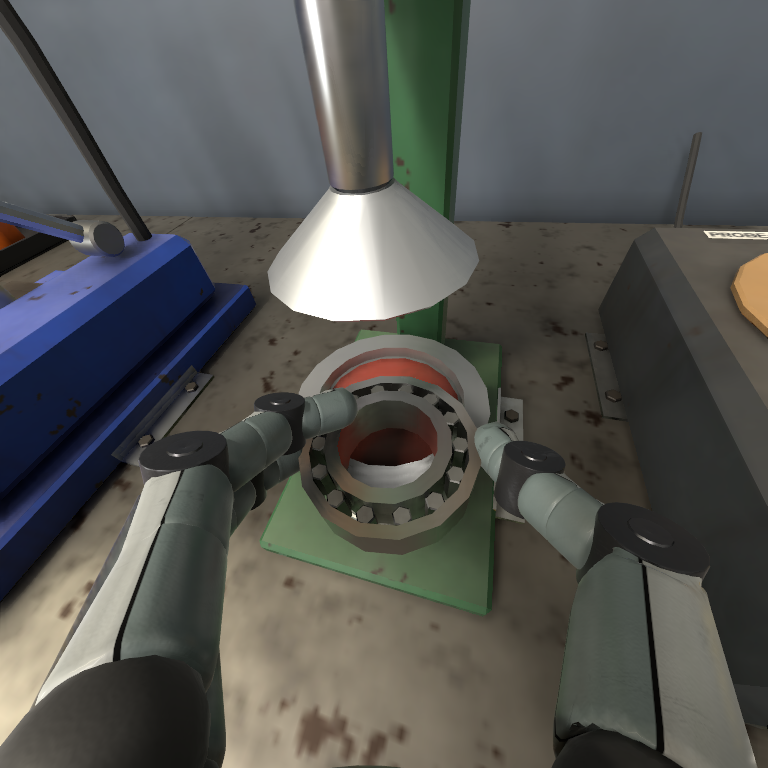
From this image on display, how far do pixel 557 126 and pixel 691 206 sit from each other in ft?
0.716

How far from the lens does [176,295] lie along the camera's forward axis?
0.995 ft

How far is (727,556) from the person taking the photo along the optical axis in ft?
0.445

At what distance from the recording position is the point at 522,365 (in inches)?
11.28

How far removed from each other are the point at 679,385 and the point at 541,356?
0.382 ft

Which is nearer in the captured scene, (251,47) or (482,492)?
(482,492)

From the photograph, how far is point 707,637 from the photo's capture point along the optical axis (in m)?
0.050

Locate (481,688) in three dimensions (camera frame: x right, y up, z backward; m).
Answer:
(0.048, -0.149, -0.153)

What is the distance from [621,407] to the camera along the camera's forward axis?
245 mm

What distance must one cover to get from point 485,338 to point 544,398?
0.085m

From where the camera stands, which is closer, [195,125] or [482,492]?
[482,492]

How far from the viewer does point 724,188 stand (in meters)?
0.405

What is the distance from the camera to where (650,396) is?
207mm

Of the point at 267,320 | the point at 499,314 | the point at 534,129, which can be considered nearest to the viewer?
the point at 499,314

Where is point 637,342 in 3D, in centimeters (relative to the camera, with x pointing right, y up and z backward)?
(18.9, 3.1, -23.2)

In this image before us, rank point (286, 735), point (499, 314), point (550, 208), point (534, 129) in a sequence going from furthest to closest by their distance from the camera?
point (550, 208) > point (534, 129) > point (499, 314) > point (286, 735)

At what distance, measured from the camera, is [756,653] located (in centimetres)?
11.8

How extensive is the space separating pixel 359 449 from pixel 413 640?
0.350 feet

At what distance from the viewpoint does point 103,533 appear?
0.722 ft

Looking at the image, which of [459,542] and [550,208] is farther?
[550,208]

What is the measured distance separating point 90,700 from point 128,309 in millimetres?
312

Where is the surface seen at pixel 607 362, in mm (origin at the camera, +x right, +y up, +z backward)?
(198, 19, -276)

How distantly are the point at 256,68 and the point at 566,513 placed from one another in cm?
63.8
